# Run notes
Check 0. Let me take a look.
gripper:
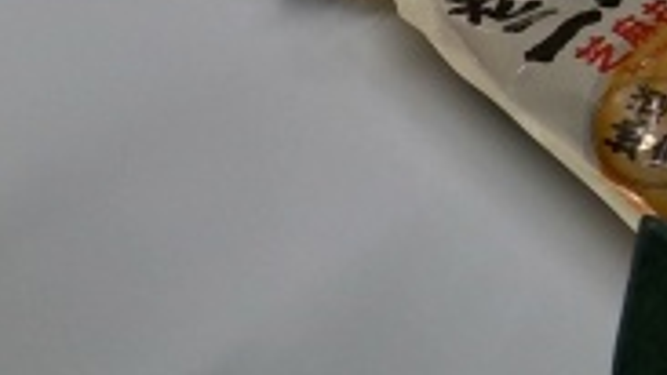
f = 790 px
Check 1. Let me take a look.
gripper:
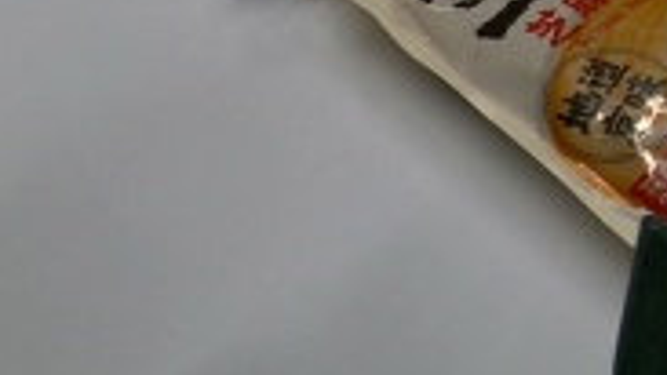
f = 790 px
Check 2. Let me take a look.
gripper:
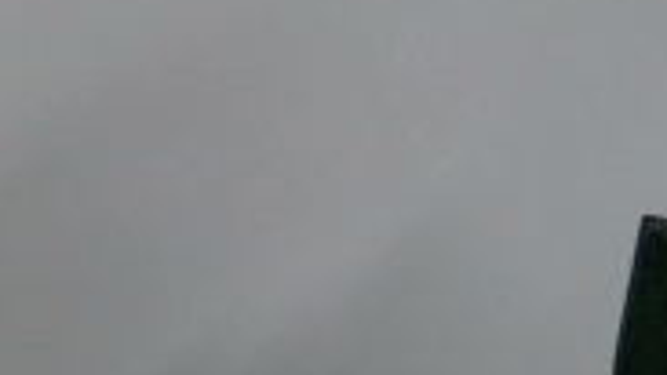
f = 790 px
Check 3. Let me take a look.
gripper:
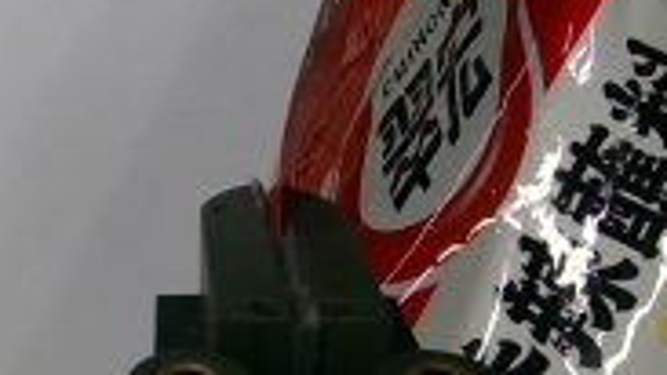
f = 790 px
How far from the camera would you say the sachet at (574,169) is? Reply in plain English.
Looking through the camera, the sachet at (574,169) is about 19.1 centimeters away.
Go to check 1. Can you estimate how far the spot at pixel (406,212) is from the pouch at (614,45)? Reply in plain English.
The Euclidean distance from the pouch at (614,45) to the spot at pixel (406,212) measures 5.2 centimeters.
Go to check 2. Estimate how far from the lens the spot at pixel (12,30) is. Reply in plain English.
From where the picture was taken, the spot at pixel (12,30) is about 17.9 centimeters away.
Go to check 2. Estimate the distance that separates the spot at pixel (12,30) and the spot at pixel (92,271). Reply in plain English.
The spot at pixel (92,271) lies at a distance from the spot at pixel (12,30) of about 6.9 centimeters.
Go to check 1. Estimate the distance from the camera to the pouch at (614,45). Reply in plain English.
The pouch at (614,45) is at a depth of 17.0 centimeters.
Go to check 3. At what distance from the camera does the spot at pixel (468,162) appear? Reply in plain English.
The distance from the camera to the spot at pixel (468,162) comes out to 18.5 centimeters.
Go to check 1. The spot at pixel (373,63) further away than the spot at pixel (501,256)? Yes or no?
yes
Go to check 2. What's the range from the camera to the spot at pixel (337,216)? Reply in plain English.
The camera is separated from the spot at pixel (337,216) by 15.6 centimeters.
